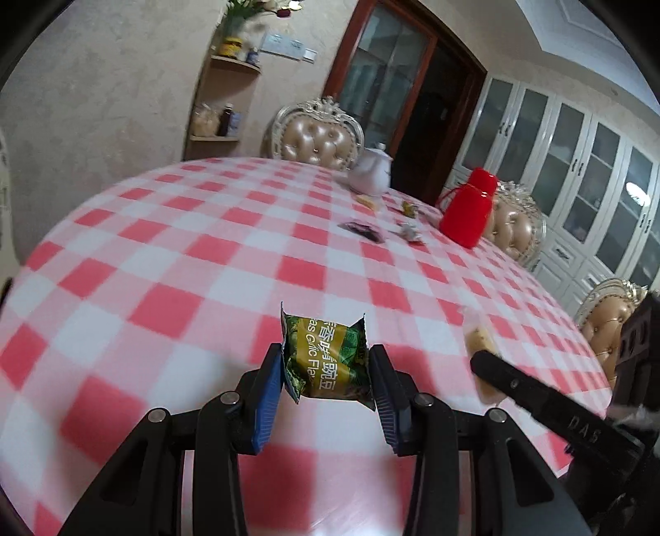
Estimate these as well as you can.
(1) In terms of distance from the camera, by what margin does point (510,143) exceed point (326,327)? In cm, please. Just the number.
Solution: 139.4
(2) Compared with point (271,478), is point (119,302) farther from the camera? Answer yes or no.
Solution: yes
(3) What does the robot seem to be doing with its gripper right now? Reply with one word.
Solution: Grasping
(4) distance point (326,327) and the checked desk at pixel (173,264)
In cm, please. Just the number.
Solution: 19.8
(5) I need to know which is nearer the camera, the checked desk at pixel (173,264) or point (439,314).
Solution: checked desk at pixel (173,264)
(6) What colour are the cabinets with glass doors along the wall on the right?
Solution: White
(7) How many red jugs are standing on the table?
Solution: Just one
